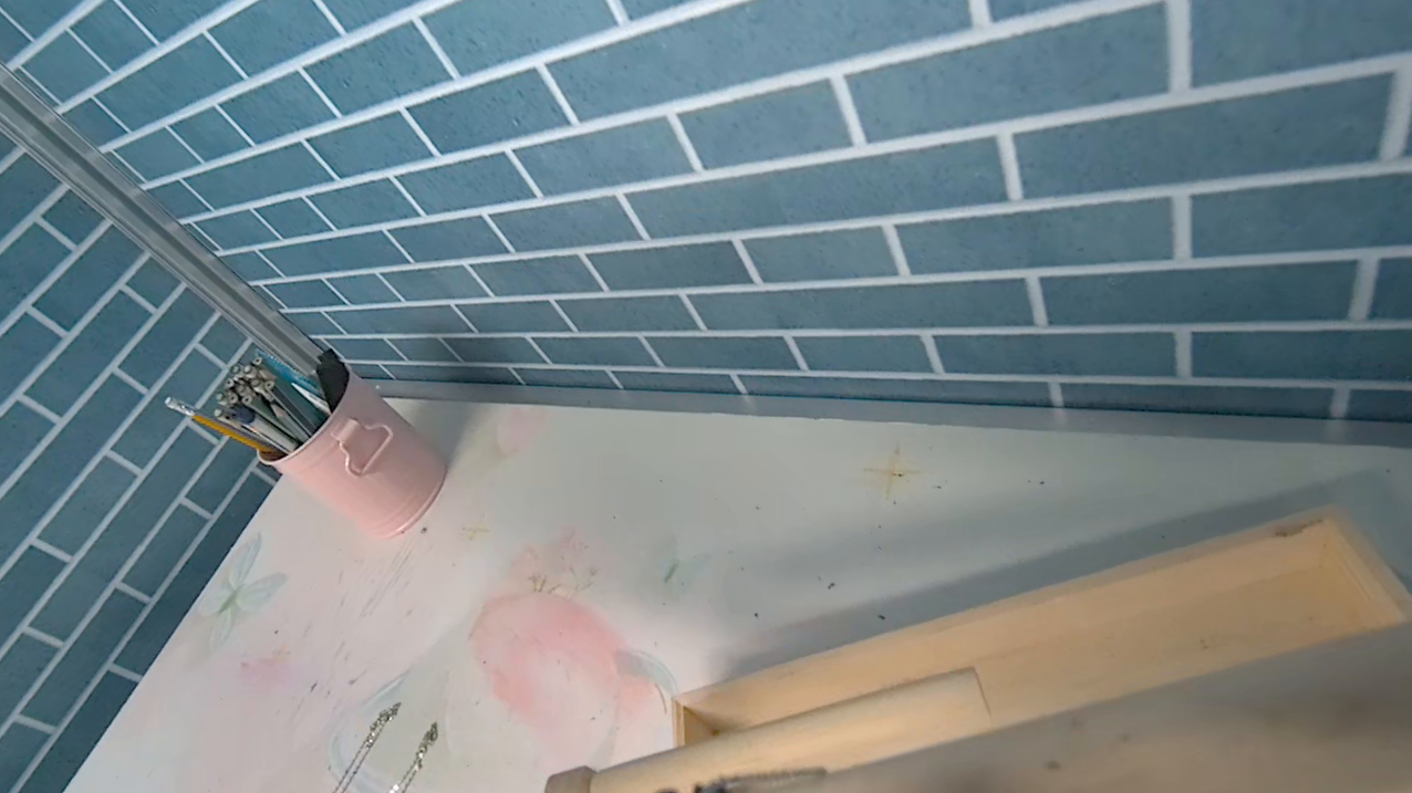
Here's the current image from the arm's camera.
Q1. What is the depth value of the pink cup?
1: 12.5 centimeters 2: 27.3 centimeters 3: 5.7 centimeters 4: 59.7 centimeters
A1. 4

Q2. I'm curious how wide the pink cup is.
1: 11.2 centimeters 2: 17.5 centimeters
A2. 1

